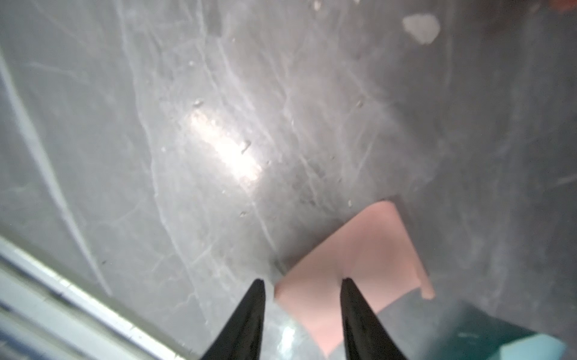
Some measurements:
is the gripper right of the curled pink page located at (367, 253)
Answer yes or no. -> no
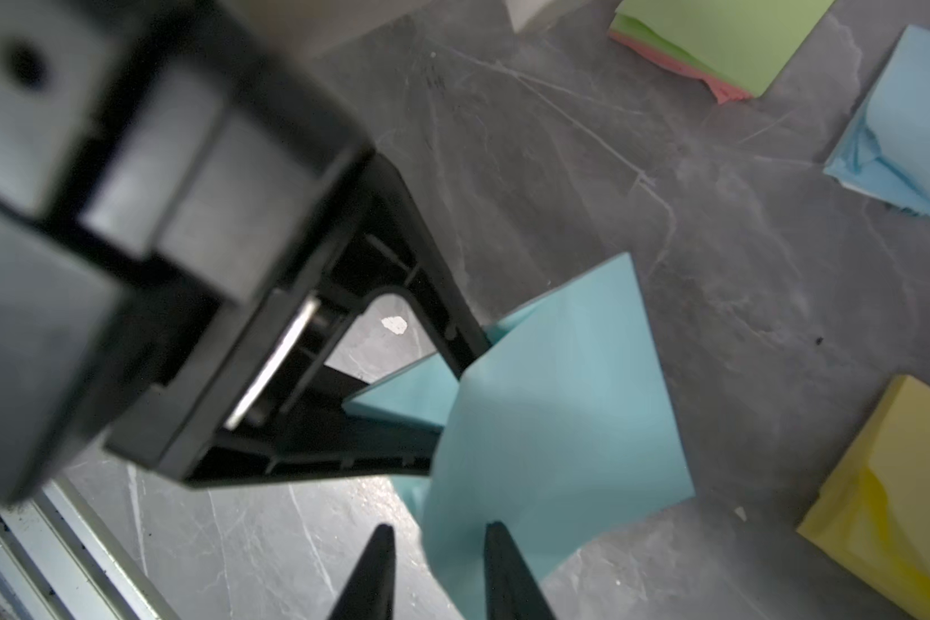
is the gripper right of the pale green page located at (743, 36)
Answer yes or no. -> no
